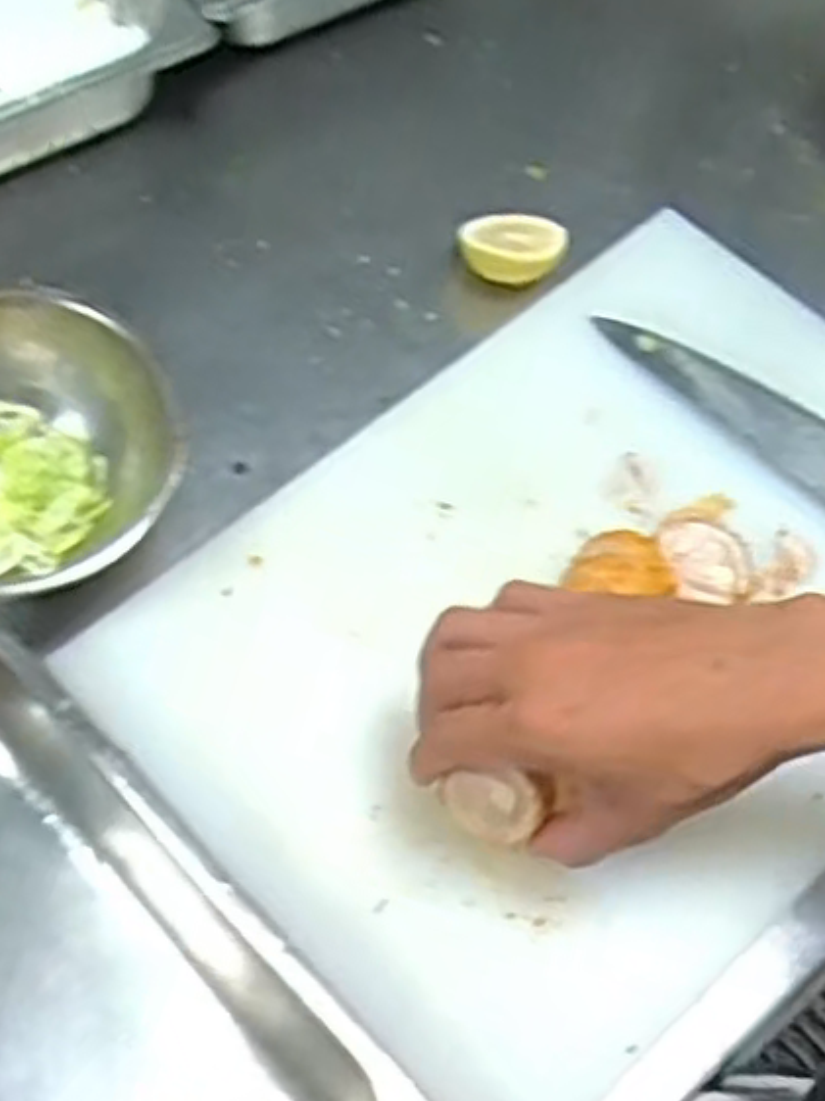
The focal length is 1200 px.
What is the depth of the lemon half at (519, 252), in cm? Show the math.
Edge pixels: (455, 248), (569, 248)
True size ≈ 6.7 cm
Size in the image = 569 - 455 = 114 px
Distance = focal length · true size / size in the image = 1200 · 6.7 / 114 = 70.5 cm
